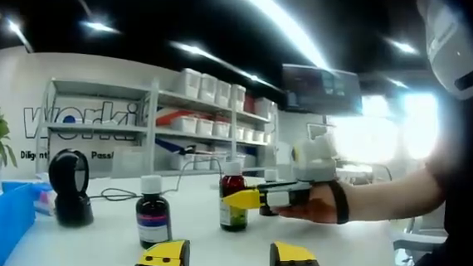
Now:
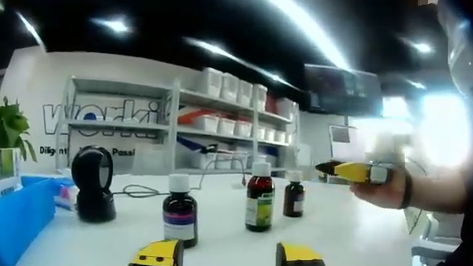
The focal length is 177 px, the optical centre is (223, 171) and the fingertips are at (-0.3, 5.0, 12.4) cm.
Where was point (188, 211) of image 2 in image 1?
[161, 213]
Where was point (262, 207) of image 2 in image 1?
[235, 206]
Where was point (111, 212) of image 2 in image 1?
[88, 216]
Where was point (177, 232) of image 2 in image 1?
[151, 234]
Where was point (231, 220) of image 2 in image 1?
[207, 220]
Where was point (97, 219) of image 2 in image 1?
[75, 223]
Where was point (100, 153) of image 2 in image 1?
[76, 157]
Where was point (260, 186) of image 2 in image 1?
[233, 186]
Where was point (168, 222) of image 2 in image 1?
[142, 224]
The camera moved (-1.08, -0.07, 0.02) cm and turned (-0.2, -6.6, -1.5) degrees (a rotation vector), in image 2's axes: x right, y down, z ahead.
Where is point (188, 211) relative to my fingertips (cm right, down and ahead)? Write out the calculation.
Match in image 1: (161, 213)
Lens distortion: small
Corrected for the turn = (161, 213) rotated by (0.2, 6.6, 1.5) degrees = (182, 210)
Parallax in x = 182 - 188 = -6 px, too small to triangulate
Estimated depth: about 22.2 cm
Right of the camera: about -4.6 cm
Down from the camera: about 5.2 cm
From the fingertips = (right, down, depth) - fingertips = (-4.6, 5.2, 22.2) - (-0.3, 5.0, 12.4) = (-4.3, 0.2, 9.8) cm
Between the fingers? no
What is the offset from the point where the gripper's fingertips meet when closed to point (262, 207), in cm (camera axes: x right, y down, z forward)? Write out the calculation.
Match in image 1: (235, 206)
Lens distortion: small
Corrected for the turn = (235, 206) rotated by (0.2, 6.6, 1.5) degrees = (255, 206)
Parallax in x = 255 - 262 = -7 px, too small to triangulate
Estimated depth: about 28.6 cm
Right of the camera: about 6.5 cm
Down from the camera: about 6.0 cm
From the fingertips = (right, down, depth) - fingertips = (6.5, 6.0, 28.6) - (-0.3, 5.0, 12.4) = (6.8, 1.0, 16.2) cm
Between the fingers? no
